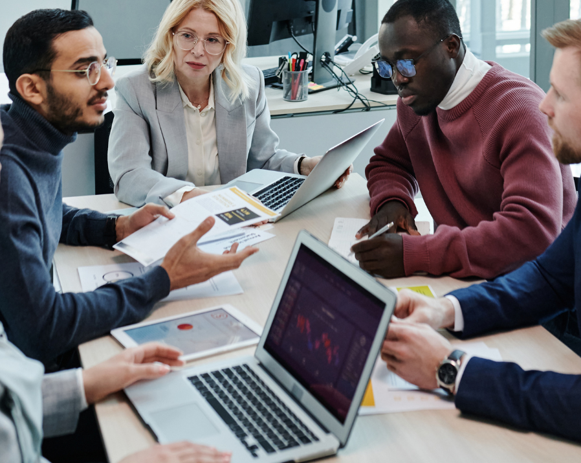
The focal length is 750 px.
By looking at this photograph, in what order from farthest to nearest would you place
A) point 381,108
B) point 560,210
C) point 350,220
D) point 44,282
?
point 381,108, point 350,220, point 560,210, point 44,282

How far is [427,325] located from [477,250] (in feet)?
1.24

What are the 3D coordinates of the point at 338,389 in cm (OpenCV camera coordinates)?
(7, 22, 107)

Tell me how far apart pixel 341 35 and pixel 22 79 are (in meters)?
2.45

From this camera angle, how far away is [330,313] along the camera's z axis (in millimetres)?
1121

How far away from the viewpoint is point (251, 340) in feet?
4.49

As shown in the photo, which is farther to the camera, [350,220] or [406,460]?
[350,220]

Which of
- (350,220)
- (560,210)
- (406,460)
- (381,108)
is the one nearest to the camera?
(406,460)

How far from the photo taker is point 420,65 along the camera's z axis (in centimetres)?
189

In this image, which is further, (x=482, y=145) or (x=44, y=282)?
(x=482, y=145)

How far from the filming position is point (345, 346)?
1.07 m

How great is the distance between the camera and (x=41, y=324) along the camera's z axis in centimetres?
136

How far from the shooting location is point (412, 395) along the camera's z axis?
122cm

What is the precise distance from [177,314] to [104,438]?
0.42 metres

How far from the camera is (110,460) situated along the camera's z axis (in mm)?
1072

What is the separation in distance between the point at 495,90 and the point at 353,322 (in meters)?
1.03

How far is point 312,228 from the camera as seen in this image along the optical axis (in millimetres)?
1972

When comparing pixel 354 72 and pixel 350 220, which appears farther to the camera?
pixel 354 72

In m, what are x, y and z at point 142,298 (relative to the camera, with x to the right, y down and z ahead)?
(-0.29, 0.13, 1.48)

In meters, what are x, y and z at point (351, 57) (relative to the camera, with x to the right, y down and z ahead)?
(0.39, -1.11, 4.73)

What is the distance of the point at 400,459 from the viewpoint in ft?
3.51

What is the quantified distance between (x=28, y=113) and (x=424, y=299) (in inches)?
34.0

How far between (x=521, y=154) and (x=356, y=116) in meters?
1.45
